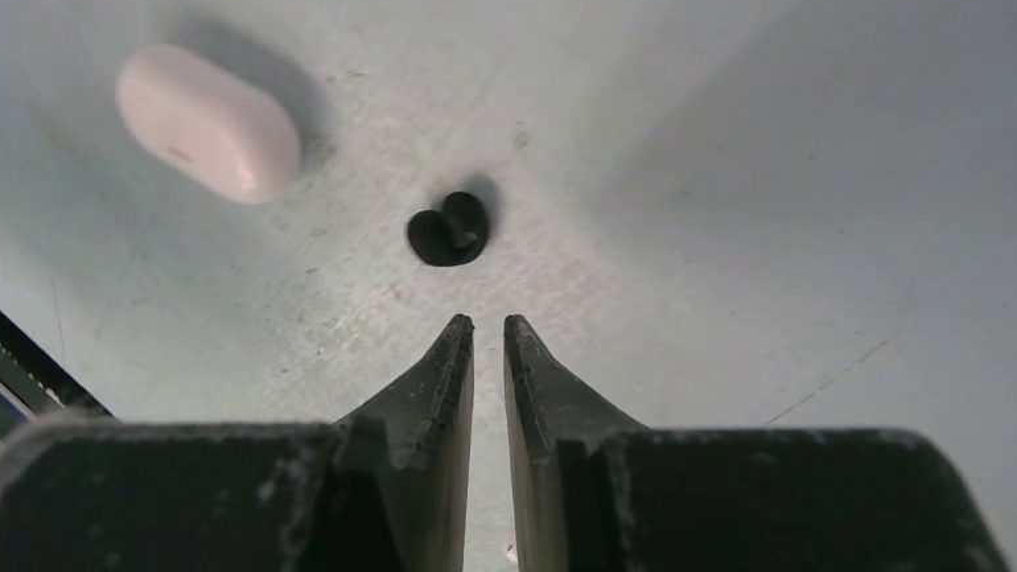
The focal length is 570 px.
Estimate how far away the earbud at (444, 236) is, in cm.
18.3
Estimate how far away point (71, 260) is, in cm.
28.4
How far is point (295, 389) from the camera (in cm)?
25.8
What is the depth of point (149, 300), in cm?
27.3
